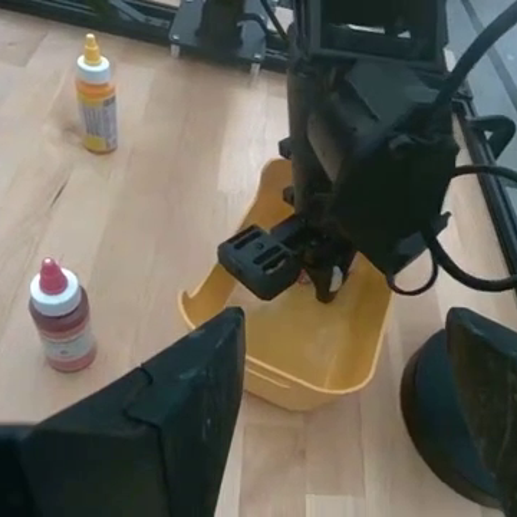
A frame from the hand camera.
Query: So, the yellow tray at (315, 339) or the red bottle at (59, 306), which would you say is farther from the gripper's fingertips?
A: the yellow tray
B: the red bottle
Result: A
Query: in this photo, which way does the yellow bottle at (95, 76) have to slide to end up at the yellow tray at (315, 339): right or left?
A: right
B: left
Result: A
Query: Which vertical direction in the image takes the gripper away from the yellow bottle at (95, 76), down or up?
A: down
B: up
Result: A
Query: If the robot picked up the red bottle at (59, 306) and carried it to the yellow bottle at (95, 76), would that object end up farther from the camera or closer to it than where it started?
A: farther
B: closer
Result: A
